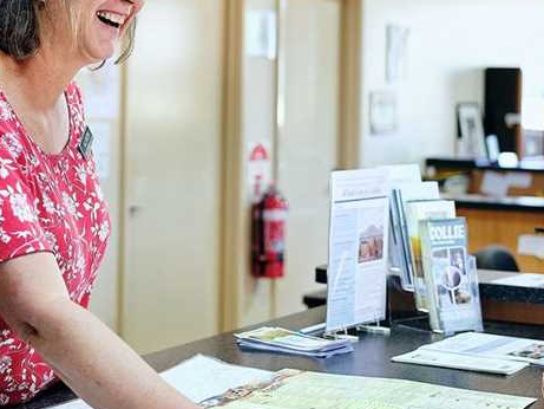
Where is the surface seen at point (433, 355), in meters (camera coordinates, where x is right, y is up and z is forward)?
(0.33, -0.30, 2.38)

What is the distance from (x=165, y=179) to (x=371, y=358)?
3.42 metres

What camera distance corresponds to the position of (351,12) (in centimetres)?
727

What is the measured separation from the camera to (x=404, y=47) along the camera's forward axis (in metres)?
7.88

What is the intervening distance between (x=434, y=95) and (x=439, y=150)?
1.40ft

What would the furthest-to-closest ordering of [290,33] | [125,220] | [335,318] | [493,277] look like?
[290,33] > [125,220] > [493,277] > [335,318]

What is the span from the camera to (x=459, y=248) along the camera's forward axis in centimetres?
275

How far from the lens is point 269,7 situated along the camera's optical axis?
6.28 metres

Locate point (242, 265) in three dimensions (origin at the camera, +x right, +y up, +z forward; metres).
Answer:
(-0.16, -0.32, 6.12)

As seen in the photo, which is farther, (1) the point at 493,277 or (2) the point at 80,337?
(1) the point at 493,277

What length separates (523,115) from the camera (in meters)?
10.2

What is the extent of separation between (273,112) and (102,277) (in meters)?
1.64

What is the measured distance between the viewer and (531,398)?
6.66 ft

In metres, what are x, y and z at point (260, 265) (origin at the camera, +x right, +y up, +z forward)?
(-0.06, -0.32, 6.18)

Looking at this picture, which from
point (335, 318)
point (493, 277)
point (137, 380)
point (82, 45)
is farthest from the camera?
point (493, 277)

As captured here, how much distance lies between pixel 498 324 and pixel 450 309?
10.4 inches

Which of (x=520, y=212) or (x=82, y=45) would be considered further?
(x=520, y=212)

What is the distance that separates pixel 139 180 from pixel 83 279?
11.7 feet

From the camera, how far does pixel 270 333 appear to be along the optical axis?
8.21 feet

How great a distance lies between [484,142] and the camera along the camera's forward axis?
9.18 m

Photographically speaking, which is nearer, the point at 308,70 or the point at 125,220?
the point at 125,220

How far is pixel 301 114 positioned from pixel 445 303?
4191 millimetres

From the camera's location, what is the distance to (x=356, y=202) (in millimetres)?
2562
